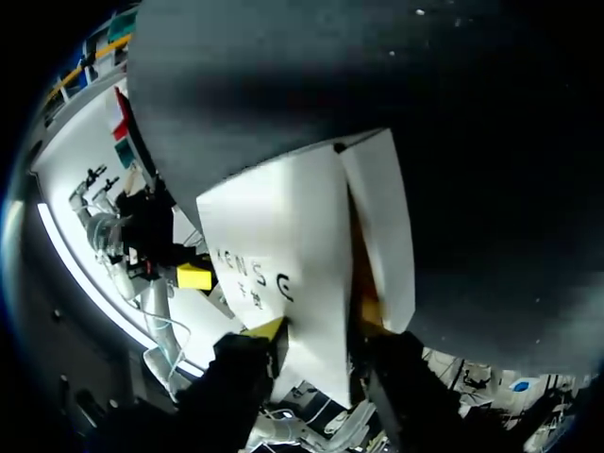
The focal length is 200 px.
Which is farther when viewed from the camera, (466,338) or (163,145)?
(163,145)

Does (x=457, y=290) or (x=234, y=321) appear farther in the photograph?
(x=234, y=321)

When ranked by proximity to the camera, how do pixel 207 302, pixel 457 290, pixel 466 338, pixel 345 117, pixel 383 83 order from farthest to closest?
pixel 207 302
pixel 466 338
pixel 457 290
pixel 345 117
pixel 383 83

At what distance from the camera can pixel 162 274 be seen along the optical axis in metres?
0.20

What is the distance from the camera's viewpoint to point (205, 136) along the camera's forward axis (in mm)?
165

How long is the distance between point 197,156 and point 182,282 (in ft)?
0.53

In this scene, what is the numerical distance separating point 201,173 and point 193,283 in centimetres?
15.6

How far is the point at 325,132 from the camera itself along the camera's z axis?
0.09 metres

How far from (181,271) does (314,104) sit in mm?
209

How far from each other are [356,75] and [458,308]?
158mm

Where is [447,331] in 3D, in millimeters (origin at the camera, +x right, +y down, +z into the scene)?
(122, 83, 139)

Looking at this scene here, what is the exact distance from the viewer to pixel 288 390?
4.25 m

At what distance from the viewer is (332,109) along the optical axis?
80 mm

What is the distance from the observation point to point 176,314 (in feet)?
8.24

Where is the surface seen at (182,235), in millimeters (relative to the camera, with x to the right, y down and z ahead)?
(-2073, -103, 2577)

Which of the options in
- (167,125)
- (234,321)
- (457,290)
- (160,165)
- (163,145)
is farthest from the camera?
(234,321)

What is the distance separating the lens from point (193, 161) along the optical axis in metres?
0.23

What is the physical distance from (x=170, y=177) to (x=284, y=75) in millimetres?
521

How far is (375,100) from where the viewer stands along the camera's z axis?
6.5 centimetres

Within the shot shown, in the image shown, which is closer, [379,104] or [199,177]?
[379,104]

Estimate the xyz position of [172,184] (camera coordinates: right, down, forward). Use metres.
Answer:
(-0.415, -0.166, 0.444)

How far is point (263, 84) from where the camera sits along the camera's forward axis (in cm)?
8.7

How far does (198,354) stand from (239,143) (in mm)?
4083
